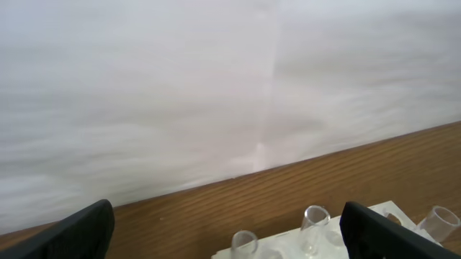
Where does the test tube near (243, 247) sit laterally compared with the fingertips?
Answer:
right: 1.1 cm
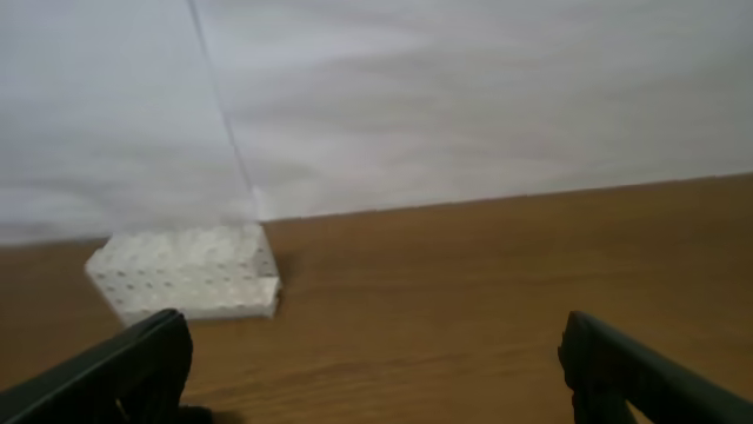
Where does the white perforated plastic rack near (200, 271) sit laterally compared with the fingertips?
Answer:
left: 18.9 cm
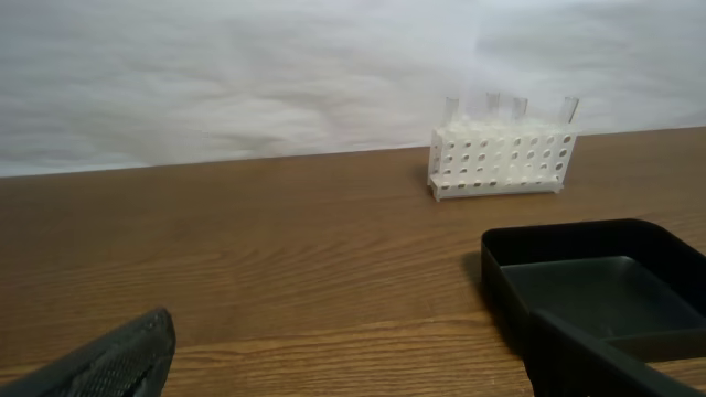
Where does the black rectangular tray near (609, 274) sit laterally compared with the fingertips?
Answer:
right: 24.8 cm
